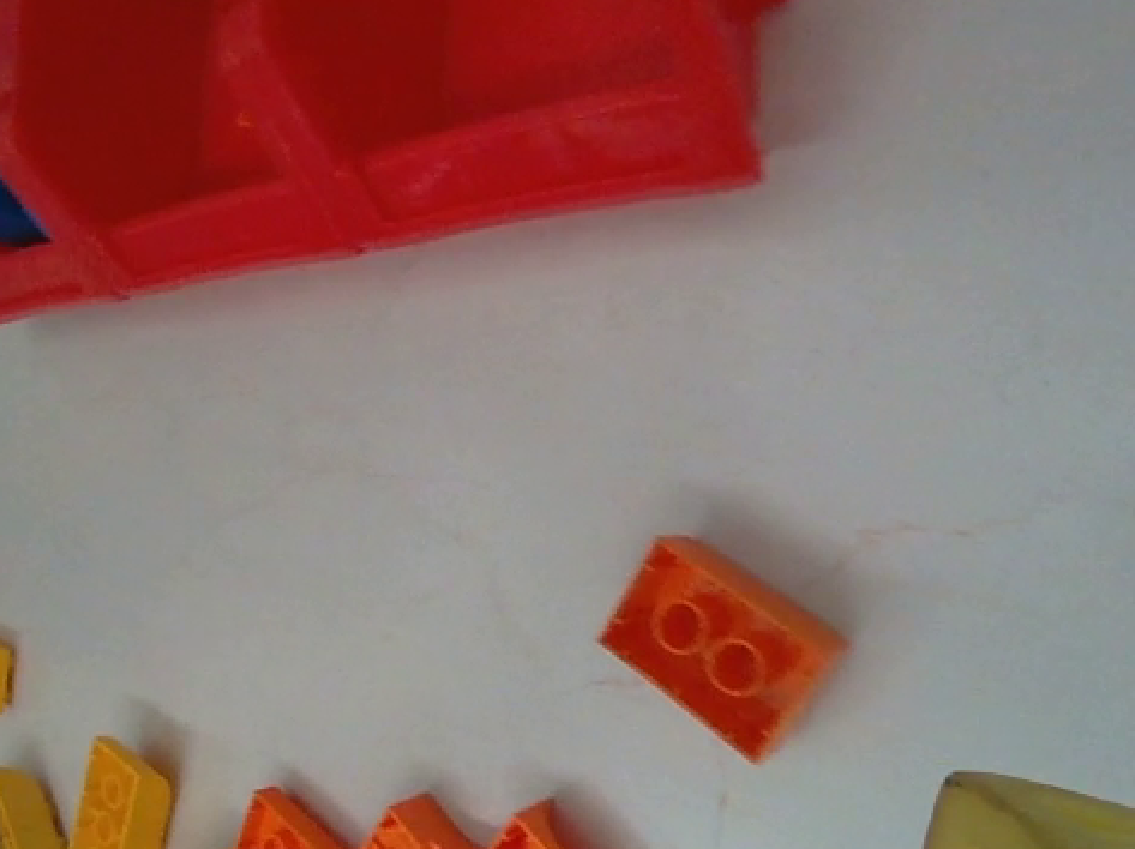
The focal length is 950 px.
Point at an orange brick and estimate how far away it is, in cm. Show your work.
Pixel: (723, 646)
Endpoints: (631, 581), (808, 705)
Apparent size = sqrt((808 - 631)^2 + (705 - 581)^2) = 216 px
Actual size ≈ 4.9 cm
Distance from the camera = focal length * actual size / apparent size = 950 * 4.9 / 216 = 21.6 cm
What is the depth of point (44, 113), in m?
0.32
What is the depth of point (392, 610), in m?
0.31
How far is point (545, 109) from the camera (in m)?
0.23
